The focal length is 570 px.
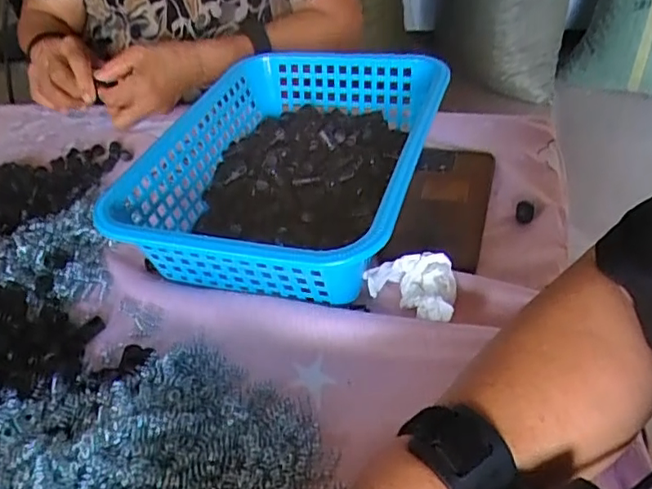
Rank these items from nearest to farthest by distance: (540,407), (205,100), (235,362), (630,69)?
1. (540,407)
2. (235,362)
3. (205,100)
4. (630,69)

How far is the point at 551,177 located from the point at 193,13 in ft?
1.60

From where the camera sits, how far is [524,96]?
1558 mm

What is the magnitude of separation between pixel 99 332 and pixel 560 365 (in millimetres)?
318

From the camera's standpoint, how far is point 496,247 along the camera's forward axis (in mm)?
449

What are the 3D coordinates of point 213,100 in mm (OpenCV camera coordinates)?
(-107, -138, 541)

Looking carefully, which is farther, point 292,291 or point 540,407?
point 292,291

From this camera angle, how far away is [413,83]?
1.833 feet

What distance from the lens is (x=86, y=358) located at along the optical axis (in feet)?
1.34

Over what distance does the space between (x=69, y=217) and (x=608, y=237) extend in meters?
0.44

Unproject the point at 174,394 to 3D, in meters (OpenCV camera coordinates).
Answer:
(-0.095, 0.094, 0.354)

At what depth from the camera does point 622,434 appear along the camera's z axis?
0.965ft

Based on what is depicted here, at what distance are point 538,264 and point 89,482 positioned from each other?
33.3 cm

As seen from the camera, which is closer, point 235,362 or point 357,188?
point 235,362

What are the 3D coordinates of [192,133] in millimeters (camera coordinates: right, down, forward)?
(-118, -98, 500)

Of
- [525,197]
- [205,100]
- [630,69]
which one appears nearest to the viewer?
[525,197]

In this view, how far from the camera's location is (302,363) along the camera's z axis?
0.38m

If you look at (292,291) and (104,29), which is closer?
(292,291)

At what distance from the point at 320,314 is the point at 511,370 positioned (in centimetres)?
14.6

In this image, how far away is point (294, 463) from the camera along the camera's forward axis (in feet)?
1.05

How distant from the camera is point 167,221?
0.47 meters

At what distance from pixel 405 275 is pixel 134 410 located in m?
0.20

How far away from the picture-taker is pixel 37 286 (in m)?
0.45
